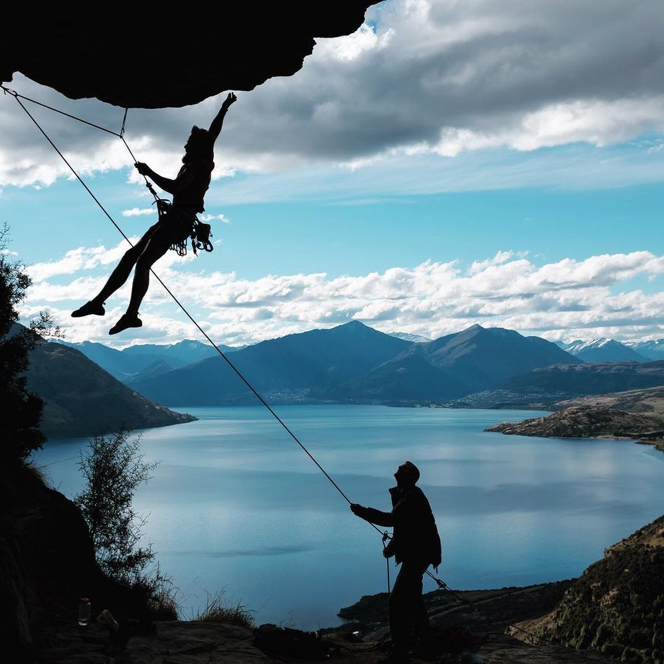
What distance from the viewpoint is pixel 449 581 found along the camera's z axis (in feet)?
189

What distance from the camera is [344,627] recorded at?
143ft

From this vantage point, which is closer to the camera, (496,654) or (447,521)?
(496,654)

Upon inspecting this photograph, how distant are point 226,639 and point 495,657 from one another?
3.92 meters

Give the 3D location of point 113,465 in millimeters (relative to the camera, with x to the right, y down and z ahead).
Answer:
(-8411, 5144, 24141)

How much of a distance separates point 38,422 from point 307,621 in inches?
1174

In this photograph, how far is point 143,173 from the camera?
8.18 m

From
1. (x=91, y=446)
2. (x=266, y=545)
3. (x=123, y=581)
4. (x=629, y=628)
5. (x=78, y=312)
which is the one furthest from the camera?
(x=266, y=545)

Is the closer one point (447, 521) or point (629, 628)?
point (629, 628)

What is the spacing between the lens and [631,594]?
43.3 meters

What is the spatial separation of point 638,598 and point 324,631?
72.9 ft

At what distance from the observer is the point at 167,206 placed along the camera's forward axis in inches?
340

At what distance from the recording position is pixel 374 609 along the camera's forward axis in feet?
160

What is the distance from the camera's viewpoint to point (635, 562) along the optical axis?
47.1m

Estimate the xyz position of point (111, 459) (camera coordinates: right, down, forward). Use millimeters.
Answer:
(-8510, 4901, 24203)

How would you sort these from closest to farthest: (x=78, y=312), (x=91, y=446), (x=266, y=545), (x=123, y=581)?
(x=78, y=312) < (x=123, y=581) < (x=91, y=446) < (x=266, y=545)

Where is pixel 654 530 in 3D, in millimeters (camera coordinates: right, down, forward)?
(26423, 16300, 51469)

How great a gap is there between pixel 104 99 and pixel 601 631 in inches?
1756

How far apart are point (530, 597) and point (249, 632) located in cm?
4654

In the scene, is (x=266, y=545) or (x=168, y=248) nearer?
(x=168, y=248)

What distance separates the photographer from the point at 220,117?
9.07 metres

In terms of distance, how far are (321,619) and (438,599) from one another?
14.3 m

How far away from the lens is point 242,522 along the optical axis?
247ft
